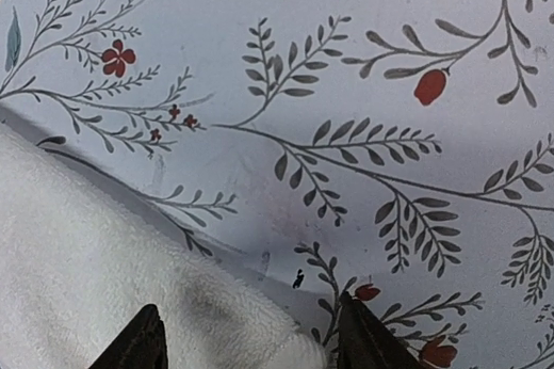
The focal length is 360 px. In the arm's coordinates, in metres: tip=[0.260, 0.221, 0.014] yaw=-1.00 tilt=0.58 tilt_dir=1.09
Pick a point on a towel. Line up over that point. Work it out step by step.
Towel: at (47, 265)
Where the gripper would land: (253, 317)
Gap right in the picture ≈ -0.084 m
Gap up in the picture ≈ 0.005 m
Picture right, in the arm's axes = (cos(yaw), sin(yaw)) = (cos(-1.00), sin(-1.00)) = (0.540, -0.841)
Picture up, in the arm's axes = (-sin(yaw), cos(yaw)) = (0.841, 0.540)
Move = gap right × picture right + gap up × picture up = -0.084 × (0.540, -0.841) + 0.005 × (0.841, 0.540) = (-0.041, 0.073) m
Goal = tip + move = (0.260, 0.221) + (-0.041, 0.073) = (0.219, 0.294) m
Distance to move = √((-0.041)² + 0.073²) = 0.084 m
Lined up before moving (within 0.02 m)? 0.084 ≥ 0.02, so no
